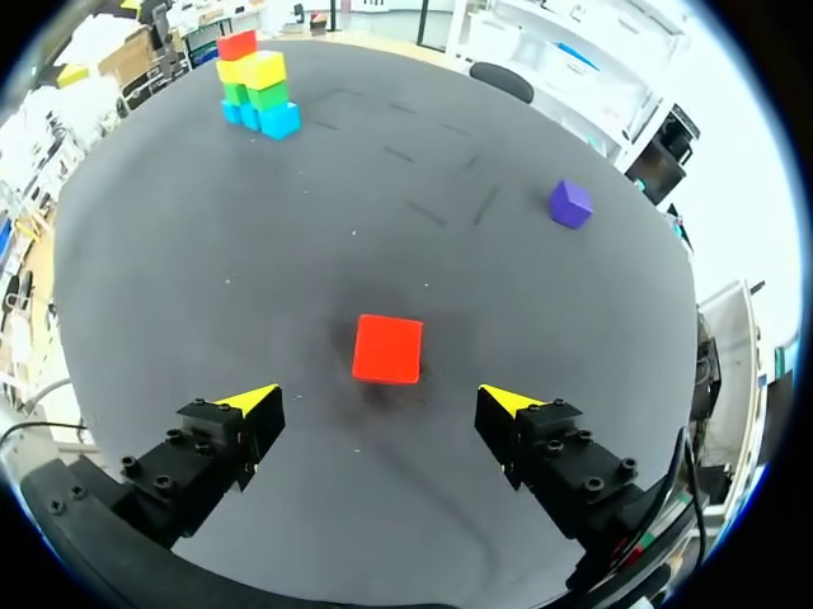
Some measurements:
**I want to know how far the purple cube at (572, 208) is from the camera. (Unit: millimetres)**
181 mm or so.

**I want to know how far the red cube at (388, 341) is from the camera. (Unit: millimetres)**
120 mm or so.

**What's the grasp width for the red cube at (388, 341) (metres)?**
About 0.030 m.

